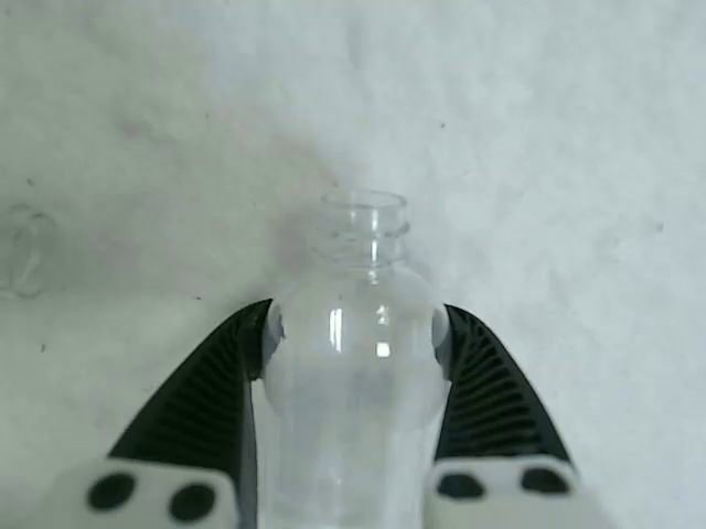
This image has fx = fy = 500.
the spot at pixel x=592, y=132 range from camera - 6.0 inches
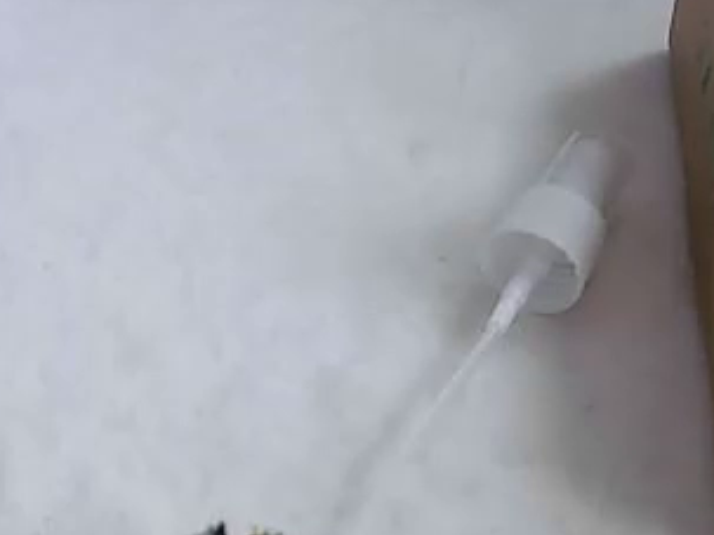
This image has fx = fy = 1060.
the spot at pixel x=31, y=312 range from camera - 9.5 inches
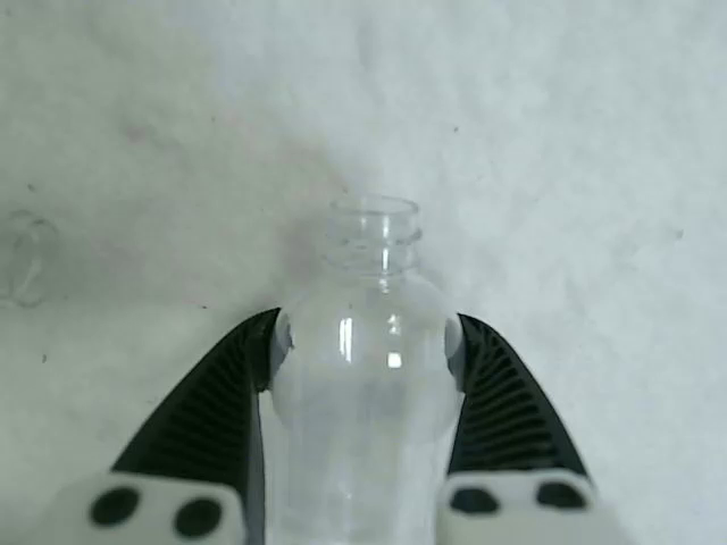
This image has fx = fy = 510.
the spot at pixel x=492, y=203 range from camera - 6.1 inches
